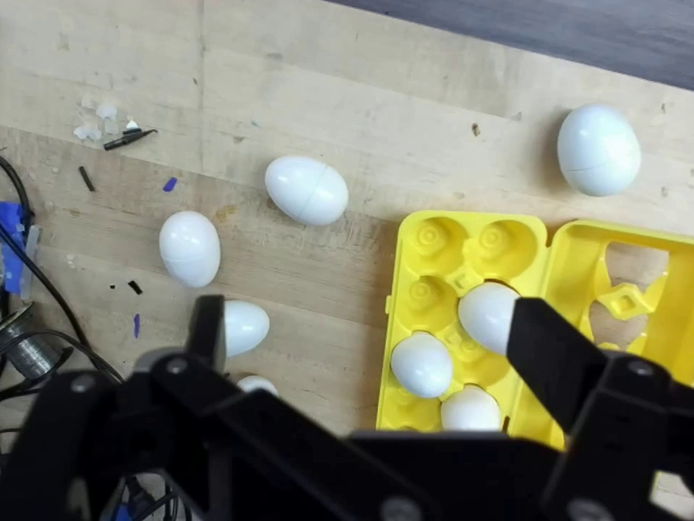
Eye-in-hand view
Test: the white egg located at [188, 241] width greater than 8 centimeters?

No

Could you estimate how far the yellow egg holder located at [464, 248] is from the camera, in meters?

0.389 meters

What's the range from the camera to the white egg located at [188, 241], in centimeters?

38.9 centimeters

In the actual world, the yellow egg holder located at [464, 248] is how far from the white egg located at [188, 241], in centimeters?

20.3 centimeters

